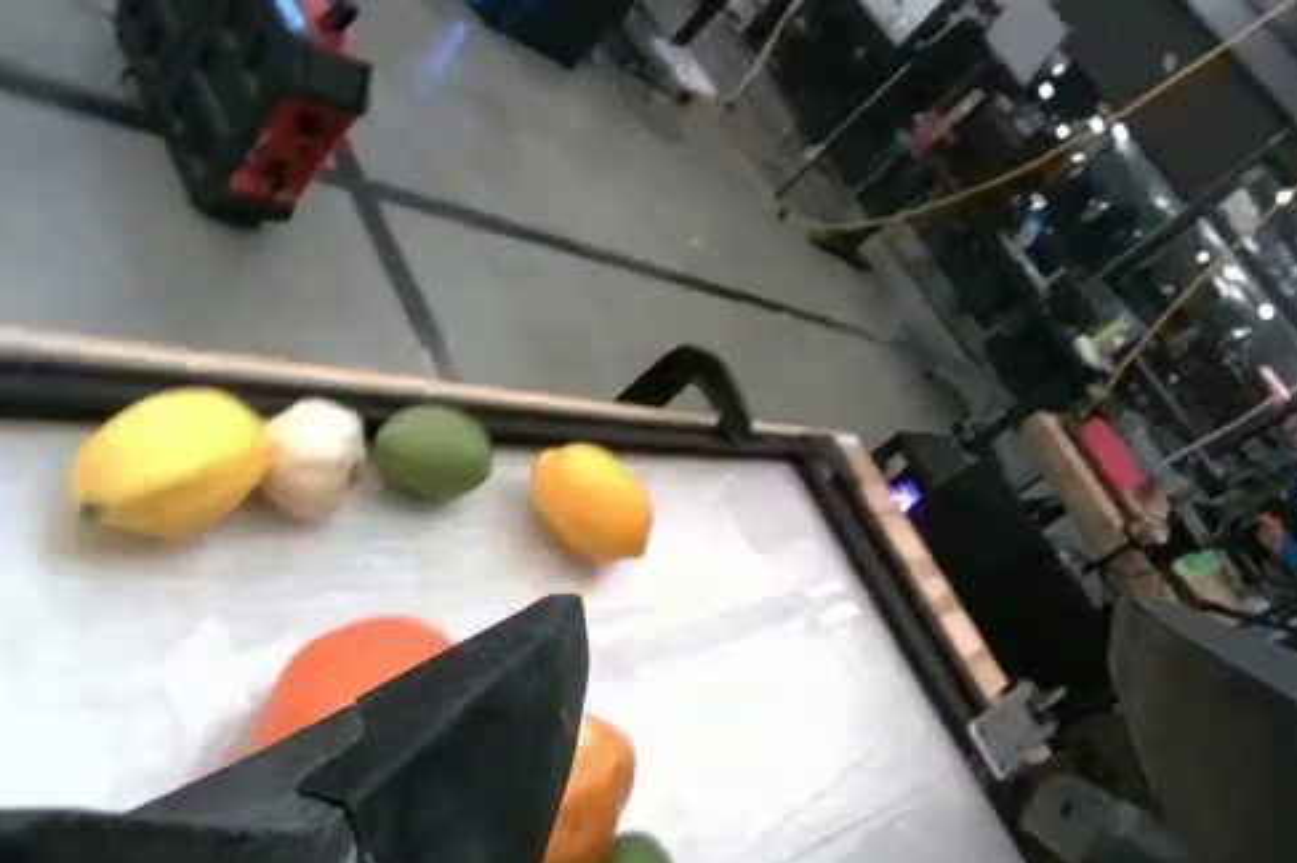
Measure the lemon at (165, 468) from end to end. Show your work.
Actual span ≈ 6.2 cm
Endpoints: (110, 525), (236, 398)
Apparent span = √((236 - 110)² + (525 - 398)²) = 179 px
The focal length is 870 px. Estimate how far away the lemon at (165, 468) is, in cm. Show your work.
Depth = focal length × actual span / apparent span = 870 × 6.2 / 179 = 30.1 cm
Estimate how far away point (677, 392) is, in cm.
70.7
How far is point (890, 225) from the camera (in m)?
4.596
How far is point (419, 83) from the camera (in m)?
2.455
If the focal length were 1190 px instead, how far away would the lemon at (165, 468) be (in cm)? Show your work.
Depth = focal length × actual span / apparent span = 1190 × 6.2 / 179 = 41.2 cm
